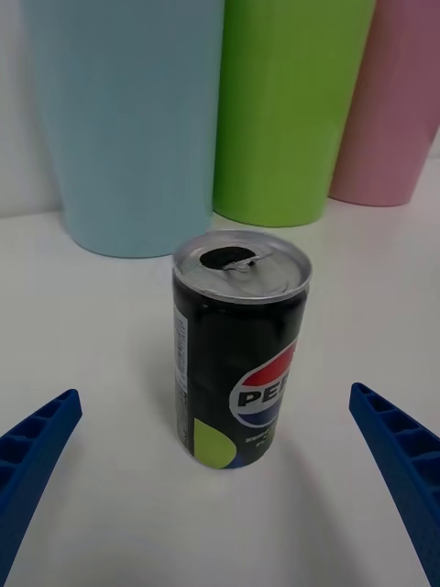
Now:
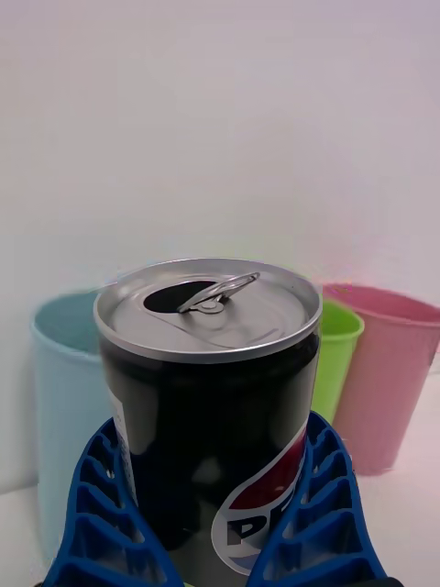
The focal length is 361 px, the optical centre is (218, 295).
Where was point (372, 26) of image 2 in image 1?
out of view
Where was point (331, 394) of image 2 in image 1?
[344, 68]
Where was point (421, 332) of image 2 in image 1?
out of view
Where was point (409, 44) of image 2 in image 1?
out of view
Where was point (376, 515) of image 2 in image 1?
[387, 225]
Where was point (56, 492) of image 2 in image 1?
[68, 146]
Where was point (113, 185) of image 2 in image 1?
out of view
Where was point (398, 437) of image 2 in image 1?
[417, 163]
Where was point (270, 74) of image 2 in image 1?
out of view
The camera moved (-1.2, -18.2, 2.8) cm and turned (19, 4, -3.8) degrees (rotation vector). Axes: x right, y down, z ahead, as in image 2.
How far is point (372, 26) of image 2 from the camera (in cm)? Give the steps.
Same point in image 1: out of view, so can't triangulate
Estimated depth ≈ 44.2 cm
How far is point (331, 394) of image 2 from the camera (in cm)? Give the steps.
Same point in image 1: (344, 68)
Lens distortion: small
Corrected for the turn = (344, 68) rotated by (-19, -4, 3.8) degrees = (311, 220)
Parallax in y = 220 - 394 = -174 px
Pixels from centre = 220 - 295 = -75 px
Depth = (focal length × move down - pixels from centre × move ahead) / parallax = (361 × (-18.2) - (-75) × 2.8) / (-174) = (-6570.2 - (-210)) / (-174) = -6360.2 / (-174) = 36.6 cm
